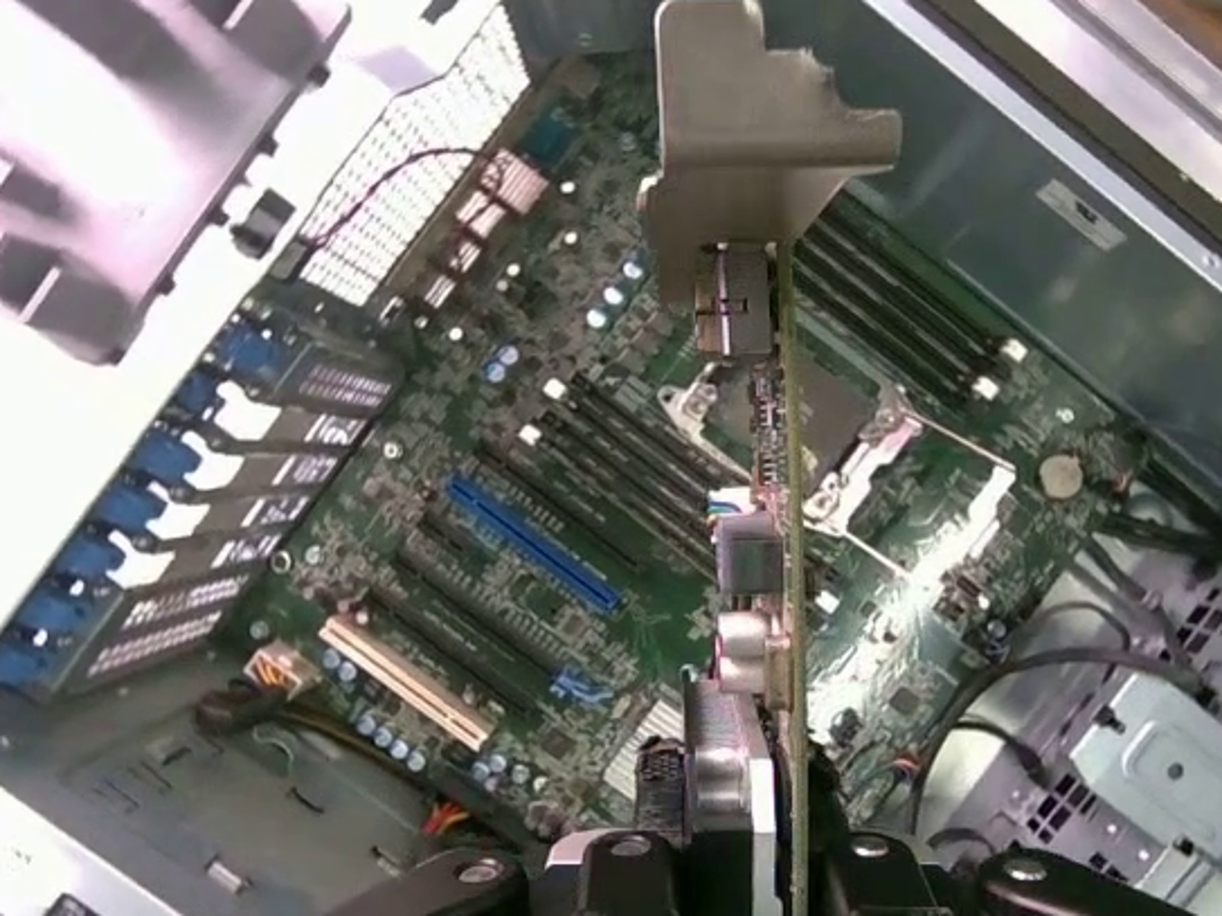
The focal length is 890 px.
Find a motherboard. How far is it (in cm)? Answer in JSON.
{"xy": [493, 590], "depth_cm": 39.4}
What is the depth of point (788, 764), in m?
0.12
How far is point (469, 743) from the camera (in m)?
0.39
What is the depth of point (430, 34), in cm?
25.2
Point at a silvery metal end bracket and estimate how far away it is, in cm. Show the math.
Pixel: (764, 142)
Edge pixels: (662, 150), (899, 150)
Apparent size = 899 - 662 = 237 px
Actual size ~ 2.6 cm
Distance from the camera = focal length * actual size / apparent size = 890 * 2.6 / 237 = 9.8 cm
